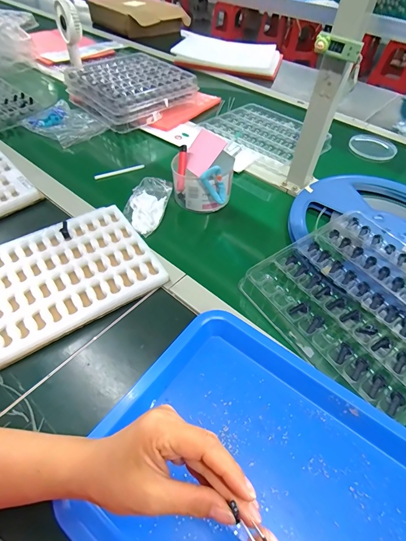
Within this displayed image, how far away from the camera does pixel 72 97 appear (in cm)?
81.5

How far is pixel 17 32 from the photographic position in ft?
2.942

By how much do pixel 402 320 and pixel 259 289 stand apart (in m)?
0.192

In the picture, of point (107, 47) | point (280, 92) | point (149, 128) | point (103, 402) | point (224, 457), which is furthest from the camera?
point (107, 47)

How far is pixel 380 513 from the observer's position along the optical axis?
0.969ft

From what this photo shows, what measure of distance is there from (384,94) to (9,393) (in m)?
1.197

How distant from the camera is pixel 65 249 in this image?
0.470 metres

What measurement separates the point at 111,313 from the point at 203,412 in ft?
0.589

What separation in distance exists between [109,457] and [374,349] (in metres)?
0.329

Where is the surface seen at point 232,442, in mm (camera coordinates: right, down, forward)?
(31, 184, 329)

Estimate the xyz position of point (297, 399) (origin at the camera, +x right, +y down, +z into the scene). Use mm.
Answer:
(110, 151, 360)

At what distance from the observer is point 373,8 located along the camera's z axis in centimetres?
42.3

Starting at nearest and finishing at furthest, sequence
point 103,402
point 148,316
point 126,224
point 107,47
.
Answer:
point 103,402 < point 148,316 < point 126,224 < point 107,47

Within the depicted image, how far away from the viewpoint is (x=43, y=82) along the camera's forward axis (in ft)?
3.328

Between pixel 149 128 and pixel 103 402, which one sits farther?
pixel 149 128

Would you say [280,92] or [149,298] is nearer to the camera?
[149,298]

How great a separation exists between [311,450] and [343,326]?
0.157 m

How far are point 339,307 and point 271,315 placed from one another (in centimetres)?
9.2

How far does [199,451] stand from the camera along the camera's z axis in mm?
207

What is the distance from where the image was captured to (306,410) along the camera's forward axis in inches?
13.85

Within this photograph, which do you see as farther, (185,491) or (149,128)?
(149,128)

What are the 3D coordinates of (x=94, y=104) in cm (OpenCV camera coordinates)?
(-27.2, -41.6, 76.8)

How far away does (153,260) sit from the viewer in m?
0.464
